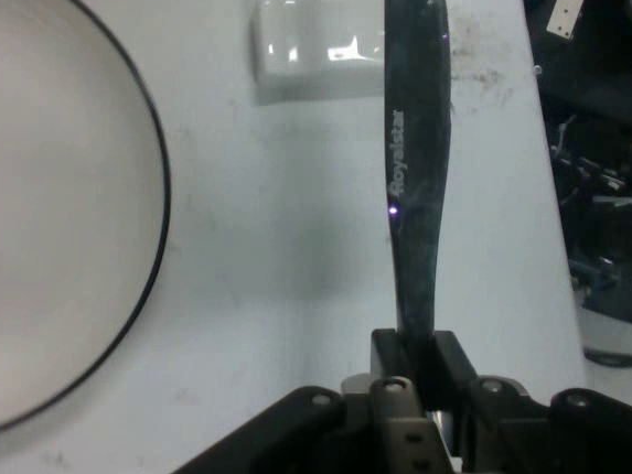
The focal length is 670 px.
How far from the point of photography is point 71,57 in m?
0.256

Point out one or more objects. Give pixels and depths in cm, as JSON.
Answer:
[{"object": "white block", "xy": [313, 49], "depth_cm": 25.8}, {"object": "knife", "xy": [414, 192], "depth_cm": 16.4}]

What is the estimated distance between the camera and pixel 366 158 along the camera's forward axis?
270mm

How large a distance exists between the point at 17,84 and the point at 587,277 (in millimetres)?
538

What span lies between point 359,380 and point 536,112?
0.170 metres

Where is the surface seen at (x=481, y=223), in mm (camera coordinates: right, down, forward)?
(67, -6, 274)

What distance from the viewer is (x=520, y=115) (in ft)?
0.908

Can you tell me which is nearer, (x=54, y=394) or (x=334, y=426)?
(x=334, y=426)

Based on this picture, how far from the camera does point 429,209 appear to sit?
165 millimetres

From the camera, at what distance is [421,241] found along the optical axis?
0.167 metres

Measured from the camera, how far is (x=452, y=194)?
10.75 inches

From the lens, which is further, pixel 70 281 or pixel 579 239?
pixel 579 239

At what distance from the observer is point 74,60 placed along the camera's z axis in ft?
0.841

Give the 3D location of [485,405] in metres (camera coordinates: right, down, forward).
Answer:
(0.033, 0.033, 0.129)

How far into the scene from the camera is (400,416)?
0.403 ft

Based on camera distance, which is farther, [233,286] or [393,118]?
[233,286]

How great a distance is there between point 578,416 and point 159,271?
0.175 metres

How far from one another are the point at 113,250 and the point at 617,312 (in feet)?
1.755
